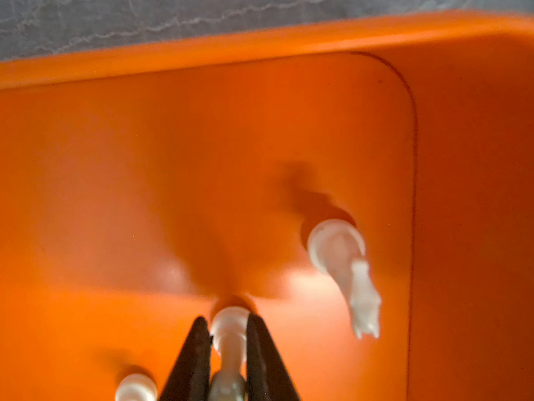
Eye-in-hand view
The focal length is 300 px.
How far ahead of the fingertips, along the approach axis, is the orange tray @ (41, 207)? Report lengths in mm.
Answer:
27 millimeters
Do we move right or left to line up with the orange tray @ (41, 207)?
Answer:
left
